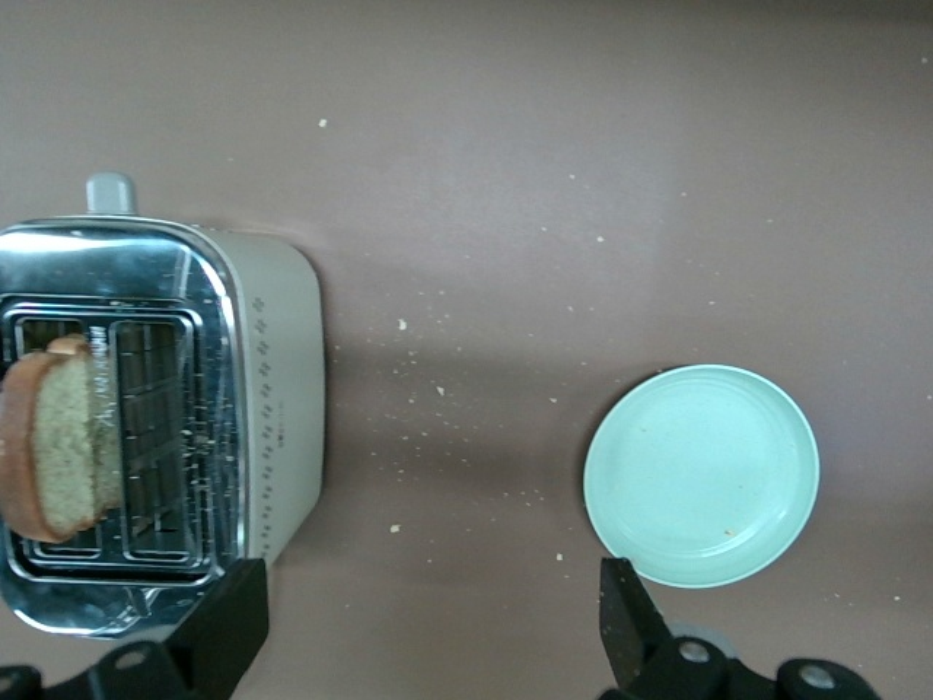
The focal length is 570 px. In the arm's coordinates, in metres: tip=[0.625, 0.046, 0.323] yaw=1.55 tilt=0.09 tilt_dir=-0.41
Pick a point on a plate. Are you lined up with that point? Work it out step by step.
Plate: at (701, 474)
Spot straight below the gripper: (472, 364)
Gap right in the image ≈ 0.200 m
Gap up in the image ≈ -0.101 m
Image right, in the arm's axes = (cos(yaw), sin(yaw)) = (cos(1.55), sin(1.55)) = (0.021, 1.000)
Image up, in the arm's axes = (-sin(yaw), cos(yaw)) = (-1.000, 0.021)
Move = gap right × image right + gap up × image up = 0.200 × (0.021, 1.000) + (-0.101) × (-1.000, 0.021) = (0.105, 0.198) m
Target = tip + move = (0.625, 0.046) + (0.105, 0.198) = (0.730, 0.244) m
Distance to move = √(0.105² + 0.198²) = 0.224 m
Lined up (within 0.02 m)? 0.224 ≥ 0.02, so no
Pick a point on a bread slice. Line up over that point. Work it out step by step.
Bread slice: at (60, 481)
Spot straight below the gripper: (472, 364)
Gap right in the image ≈ -0.208 m
Gap up in the image ≈ -0.020 m
Image right, in the arm's axes = (cos(yaw), sin(yaw)) = (cos(1.55), sin(1.55)) = (0.021, 1.000)
Image up, in the arm's axes = (-sin(yaw), cos(yaw)) = (-1.000, 0.021)
Move = gap right × image right + gap up × image up = -0.208 × (0.021, 1.000) + (-0.020) × (-1.000, 0.021) = (0.016, -0.208) m
Target = tip + move = (0.625, 0.046) + (0.016, -0.208) = (0.641, -0.162) m
Distance to move = √(0.016² + (-0.208)²) = 0.209 m
Lined up already (within 0.02 m)? 0.209 ≥ 0.02, so no
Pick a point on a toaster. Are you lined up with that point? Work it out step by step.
Toaster: at (198, 320)
Spot straight below the gripper: (472, 364)
Gap right in the image ≈ -0.140 m
Gap up in the image ≈ 0.060 m
Image right, in the arm's axes = (cos(yaw), sin(yaw)) = (cos(1.55), sin(1.55)) = (0.021, 1.000)
Image up, in the arm's axes = (-sin(yaw), cos(yaw)) = (-1.000, 0.021)
Move = gap right × image right + gap up × image up = -0.140 × (0.021, 1.000) + 0.060 × (-1.000, 0.021) = (-0.063, -0.139) m
Target = tip + move = (0.625, 0.046) + (-0.063, -0.139) = (0.562, -0.093) m
Distance to move = √((-0.063)² + (-0.139)²) = 0.153 m
Lined up (within 0.02 m)? 0.153 ≥ 0.02, so no
